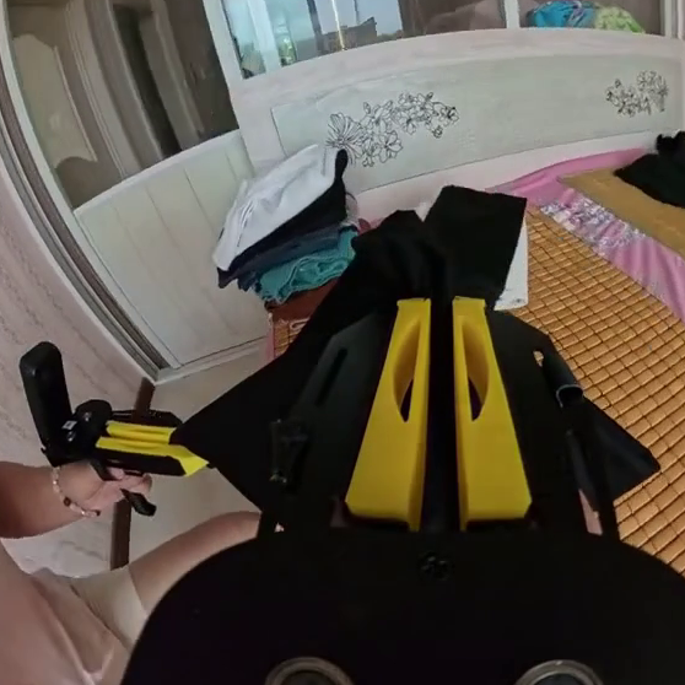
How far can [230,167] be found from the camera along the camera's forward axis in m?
1.01

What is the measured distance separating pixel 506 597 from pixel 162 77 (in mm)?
1295

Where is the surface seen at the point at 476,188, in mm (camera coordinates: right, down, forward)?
(409, -487, 950)

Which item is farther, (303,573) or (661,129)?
(661,129)

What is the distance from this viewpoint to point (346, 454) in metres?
0.07

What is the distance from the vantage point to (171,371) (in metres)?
1.67

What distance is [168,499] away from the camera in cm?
133.7

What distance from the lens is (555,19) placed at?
711 millimetres

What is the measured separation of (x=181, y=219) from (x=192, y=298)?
1.114 ft

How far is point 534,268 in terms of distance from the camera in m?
0.66

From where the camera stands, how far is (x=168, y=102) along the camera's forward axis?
0.88 metres

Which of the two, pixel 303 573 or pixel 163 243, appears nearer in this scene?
pixel 303 573

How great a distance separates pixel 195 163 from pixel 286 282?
671 mm

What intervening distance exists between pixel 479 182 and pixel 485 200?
15.29 inches

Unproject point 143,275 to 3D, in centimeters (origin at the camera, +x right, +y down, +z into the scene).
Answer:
(-80.4, -23.4, 127.0)

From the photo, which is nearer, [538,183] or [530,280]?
[530,280]

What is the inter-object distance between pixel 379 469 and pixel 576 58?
1293mm

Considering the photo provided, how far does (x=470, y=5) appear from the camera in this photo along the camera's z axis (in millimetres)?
649

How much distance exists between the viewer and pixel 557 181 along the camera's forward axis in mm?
861

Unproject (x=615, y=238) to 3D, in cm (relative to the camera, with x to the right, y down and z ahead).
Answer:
(65.8, -24.6, 62.9)

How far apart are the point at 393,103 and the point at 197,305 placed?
1.05m
